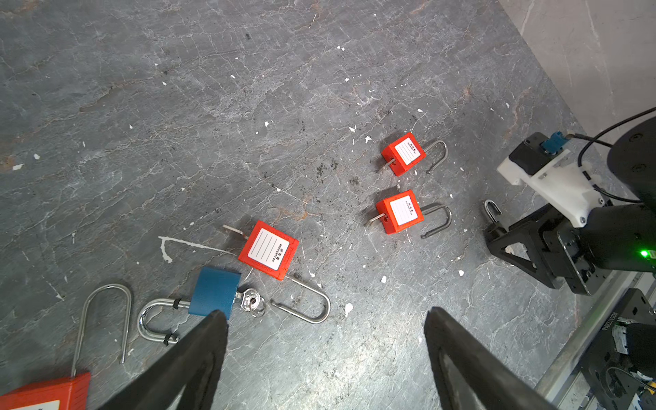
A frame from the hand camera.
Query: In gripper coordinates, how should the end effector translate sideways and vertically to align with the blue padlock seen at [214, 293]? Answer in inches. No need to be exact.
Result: Left 4 inches; down 3 inches.
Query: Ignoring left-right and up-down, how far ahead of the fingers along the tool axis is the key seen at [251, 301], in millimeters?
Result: 88 millimeters.
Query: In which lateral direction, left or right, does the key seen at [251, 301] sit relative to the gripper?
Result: Left.
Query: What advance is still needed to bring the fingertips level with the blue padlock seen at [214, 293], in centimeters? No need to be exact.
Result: 8 centimeters.
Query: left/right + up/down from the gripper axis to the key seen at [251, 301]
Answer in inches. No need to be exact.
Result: Left 3 inches; down 4 inches.
